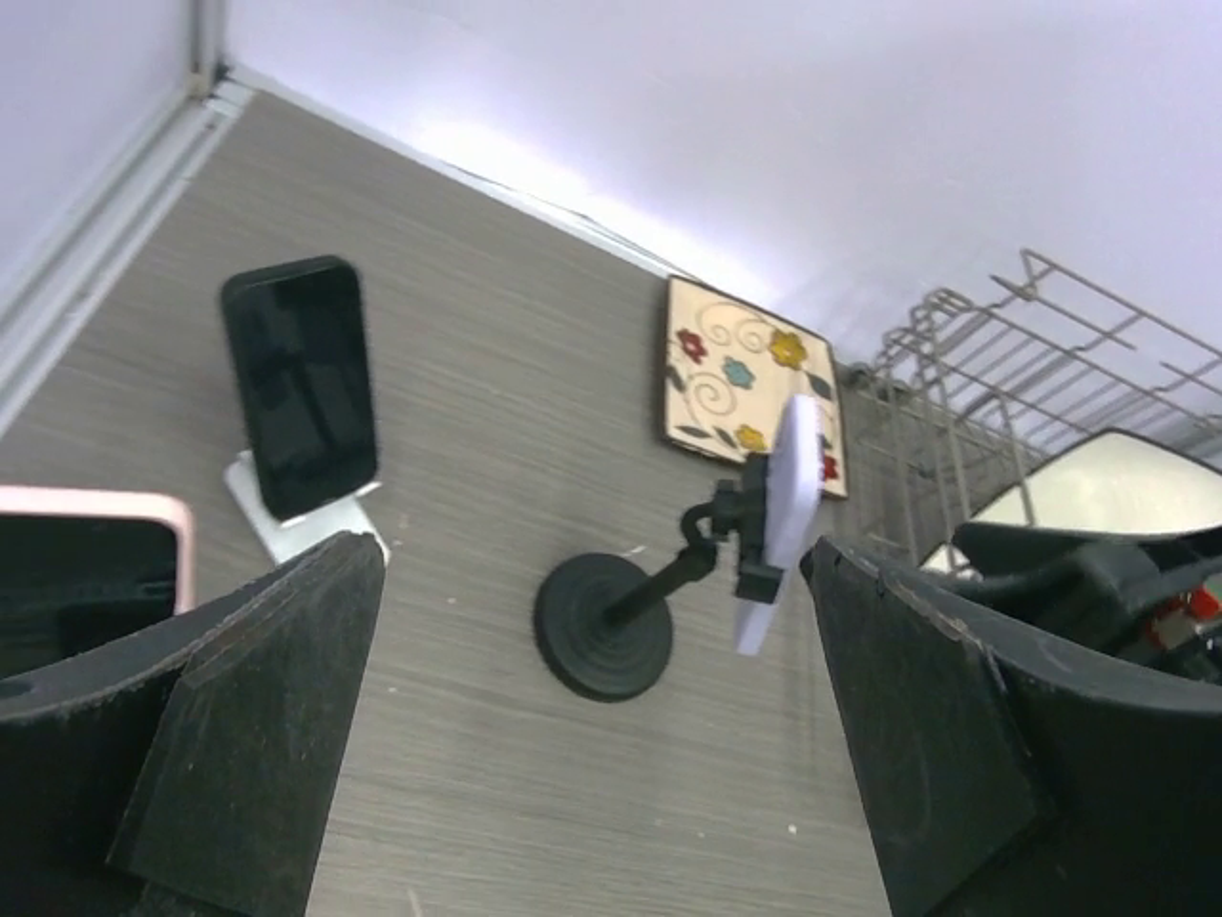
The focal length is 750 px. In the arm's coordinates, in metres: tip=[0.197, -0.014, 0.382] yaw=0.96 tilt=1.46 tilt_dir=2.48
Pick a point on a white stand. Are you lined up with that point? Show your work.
White stand: pixel (287, 539)
Going straight down, the gripper lands at: (327, 808)
Offset right in the image ≈ -0.056 m
Offset up in the image ≈ 0.157 m
Image right, in the arm's axes = (cos(yaw), sin(yaw)) = (cos(0.96), sin(0.96)) = (0.574, 0.819)
Image up, in the arm's axes = (-sin(yaw), cos(yaw)) = (-0.819, 0.574)
Move = offset right × image right + offset up × image up = -0.056 × (0.574, 0.819) + 0.157 × (-0.819, 0.574) = (-0.161, 0.044) m
New position = tip + move = (0.197, -0.014) + (-0.161, 0.044) = (0.036, 0.030) m
Distance to move = √((-0.161)² + 0.044²) = 0.167 m
Lined up (within 0.02 m)? 0.167 ≥ 0.02, so no
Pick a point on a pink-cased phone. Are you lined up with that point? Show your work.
Pink-cased phone: pixel (20, 501)
Going straight down, the gripper lands at: (327, 808)
Offset right in the image ≈ -0.145 m
Offset up in the image ≈ 0.066 m
Image right, in the arm's axes = (cos(yaw), sin(yaw)) = (cos(0.96), sin(0.96)) = (0.574, 0.819)
Image up, in the arm's axes = (-sin(yaw), cos(yaw)) = (-0.819, 0.574)
Move = offset right × image right + offset up × image up = -0.145 × (0.574, 0.819) + 0.066 × (-0.819, 0.574) = (-0.137, -0.081) m
New position = tip + move = (0.197, -0.014) + (-0.137, -0.081) = (0.060, -0.095) m
Distance to move = √((-0.137)² + (-0.081)²) = 0.159 m
Lined up (within 0.02 m)? 0.159 ≥ 0.02, so no
